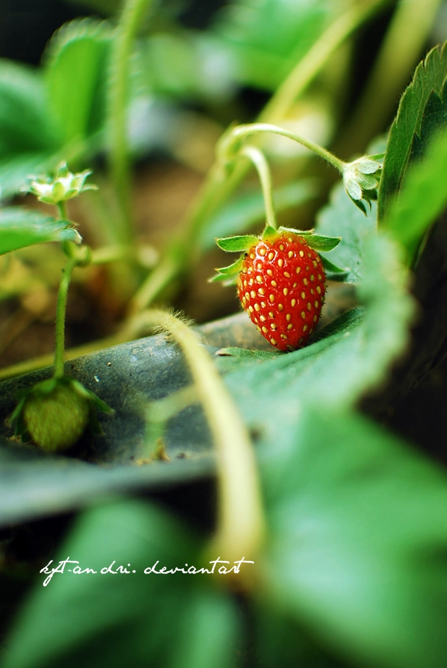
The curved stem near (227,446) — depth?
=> ~5.1 inches
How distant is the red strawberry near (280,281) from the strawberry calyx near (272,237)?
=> ~0.4 inches
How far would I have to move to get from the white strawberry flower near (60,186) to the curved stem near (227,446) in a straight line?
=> ~3.5 inches
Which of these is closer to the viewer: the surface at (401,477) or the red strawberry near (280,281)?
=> the surface at (401,477)
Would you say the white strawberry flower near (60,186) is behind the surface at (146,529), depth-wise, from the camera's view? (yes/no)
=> yes
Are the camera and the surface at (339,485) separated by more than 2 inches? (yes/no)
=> yes
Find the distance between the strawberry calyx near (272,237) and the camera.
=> ~6.7 inches
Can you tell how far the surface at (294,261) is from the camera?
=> ~6.6 inches
